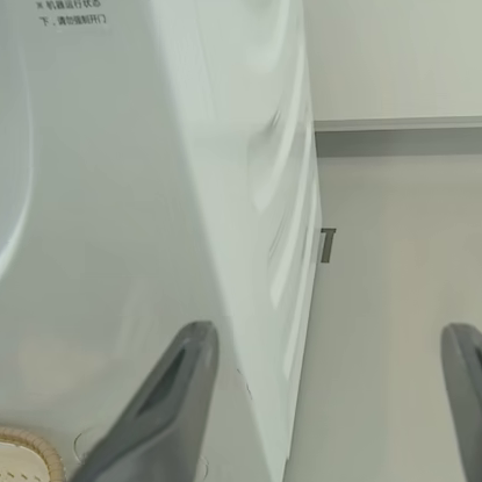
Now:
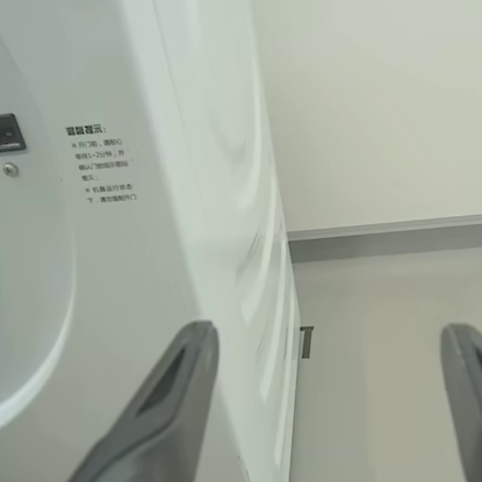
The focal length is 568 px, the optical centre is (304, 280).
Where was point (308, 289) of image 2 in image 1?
[333, 188]
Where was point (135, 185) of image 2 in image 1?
[104, 0]
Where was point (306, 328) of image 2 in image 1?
[327, 229]
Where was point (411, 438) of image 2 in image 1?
[435, 358]
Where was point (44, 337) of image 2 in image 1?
[4, 212]
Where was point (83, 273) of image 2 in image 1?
[42, 128]
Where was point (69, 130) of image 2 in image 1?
out of view
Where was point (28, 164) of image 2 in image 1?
out of view
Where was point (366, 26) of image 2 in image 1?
out of view
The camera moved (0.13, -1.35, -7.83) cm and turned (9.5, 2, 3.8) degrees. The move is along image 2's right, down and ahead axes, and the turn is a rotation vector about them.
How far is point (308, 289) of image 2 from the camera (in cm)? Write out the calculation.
In image 1: (333, 188)
Lens distortion: small
Corrected for the turn = (333, 188) rotated by (-9.5, -2, -3.8) degrees = (310, 282)
Shift in y = 282 − 289 = -7 px, too small to triangulate
Depth ≈ 94.7 cm
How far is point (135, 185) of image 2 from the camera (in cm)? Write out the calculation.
In image 1: (104, 0)
Lens distortion: small
Corrected for the turn = (104, 0) rotated by (-9.5, -2, -3.8) degrees = (80, 120)
Shift in y = 120 − 185 = -65 px
Pixels from centre = 120 − 280 = -160 px
Depth = (focal length × move down − pixels from centre × move ahead) / shift = (568 × (-1.35) − (-160) × (-7.83)) / (-65) = (-766.8 − 1252.8) / (-65) = -2019.6 / (-65) = 31.1 cm
